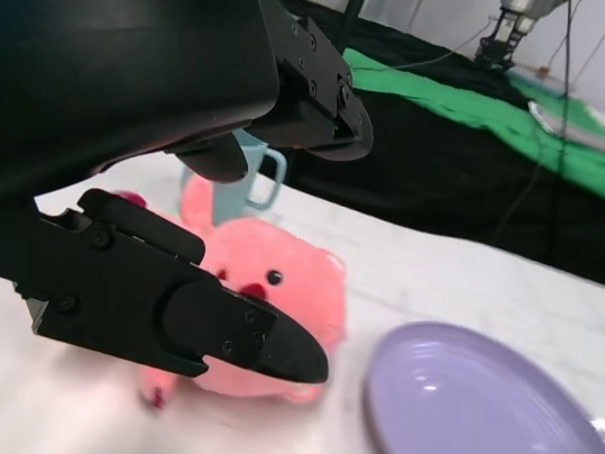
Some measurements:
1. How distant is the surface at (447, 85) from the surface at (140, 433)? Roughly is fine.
0.97 m.
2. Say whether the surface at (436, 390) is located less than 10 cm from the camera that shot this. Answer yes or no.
No.
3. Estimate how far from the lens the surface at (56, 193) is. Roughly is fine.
0.42 m.
